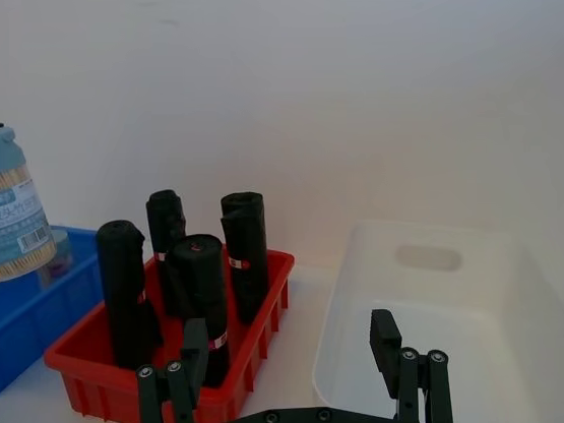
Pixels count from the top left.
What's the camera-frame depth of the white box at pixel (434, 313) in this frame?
approx. 50.4 cm
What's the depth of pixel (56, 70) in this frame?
approx. 61.9 cm
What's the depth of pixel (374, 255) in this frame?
approx. 51.1 cm
